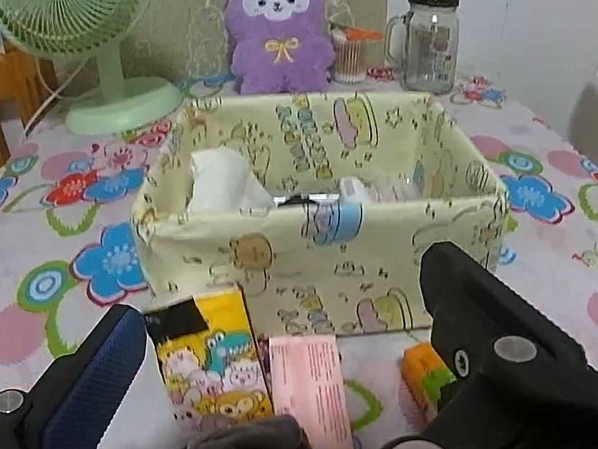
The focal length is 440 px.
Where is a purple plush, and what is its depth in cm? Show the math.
Location: (274, 14)
Endpoints: (230, 34), (326, 21)
Size in pixels = √((326 - 230)² + (34 - 21)²) = 97 px
Real size ≈ 13.3 cm
Depth = focal length × real size / size in pixels = 440 × 13.3 / 97 = 60.3 cm
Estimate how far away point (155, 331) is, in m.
0.190
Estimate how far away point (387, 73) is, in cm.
68.4
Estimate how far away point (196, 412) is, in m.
0.192
